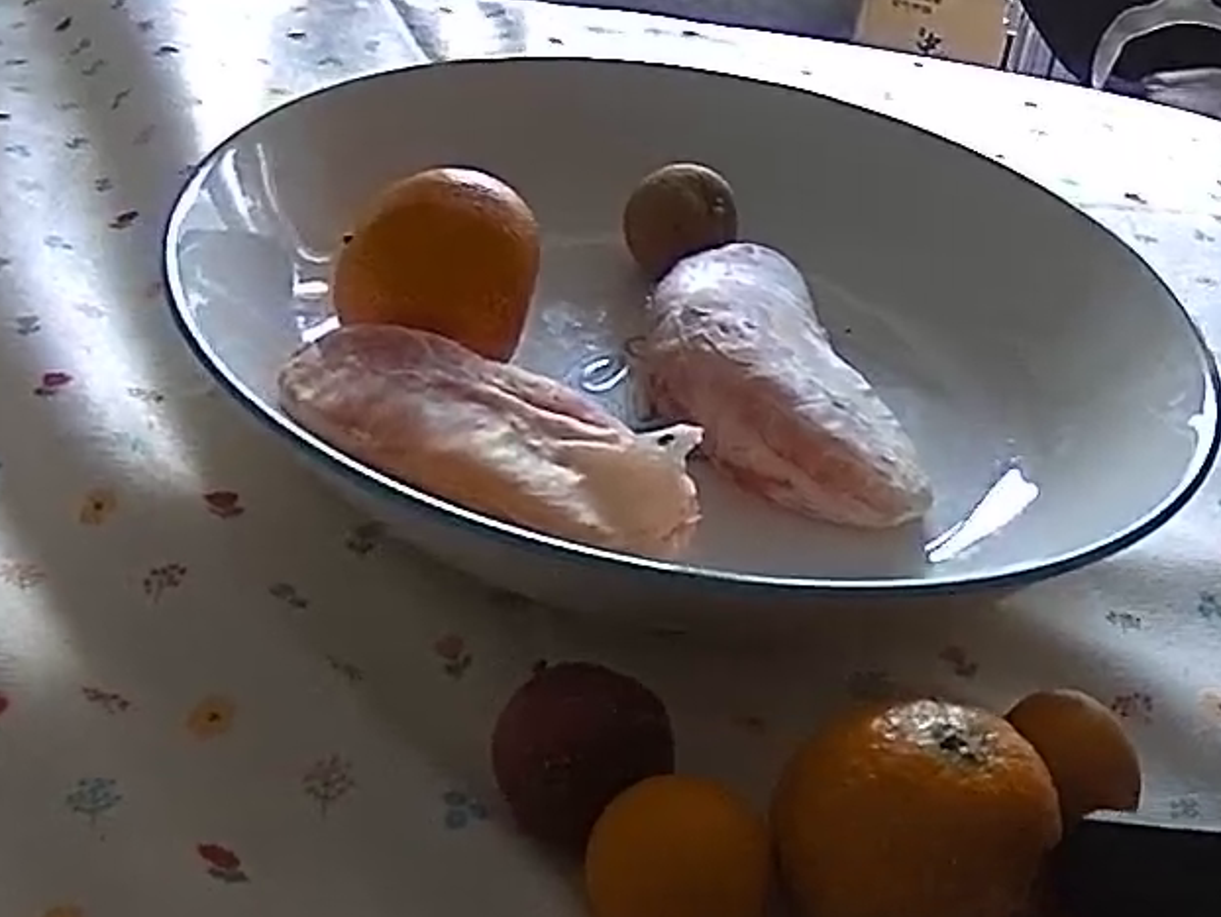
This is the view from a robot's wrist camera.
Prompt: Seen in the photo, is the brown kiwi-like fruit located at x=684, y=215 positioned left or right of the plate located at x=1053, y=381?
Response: Left

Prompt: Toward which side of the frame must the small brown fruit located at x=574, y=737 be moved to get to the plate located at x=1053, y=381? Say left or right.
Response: Right

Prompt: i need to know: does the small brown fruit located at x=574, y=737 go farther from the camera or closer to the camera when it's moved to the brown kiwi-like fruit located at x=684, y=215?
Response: Farther

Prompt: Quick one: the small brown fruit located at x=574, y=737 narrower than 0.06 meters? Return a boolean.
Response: True

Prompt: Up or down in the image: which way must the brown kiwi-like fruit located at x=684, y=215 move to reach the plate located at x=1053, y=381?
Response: Down

